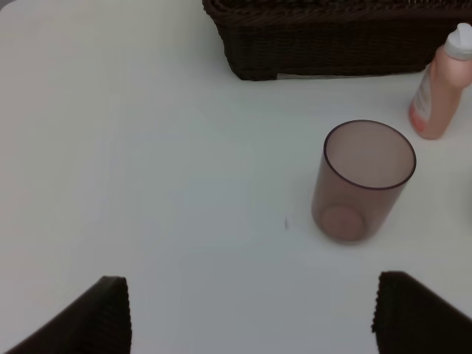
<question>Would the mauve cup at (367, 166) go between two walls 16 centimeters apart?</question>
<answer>yep</answer>
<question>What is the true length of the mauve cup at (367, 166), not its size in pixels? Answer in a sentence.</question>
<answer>At its longest, the mauve cup at (367, 166) measures roughly 10.5 centimeters.</answer>
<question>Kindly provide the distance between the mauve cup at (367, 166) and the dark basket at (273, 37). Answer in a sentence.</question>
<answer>Measured in 3D, the distance from the mauve cup at (367, 166) to the dark basket at (273, 37) is 18.0 centimeters.</answer>
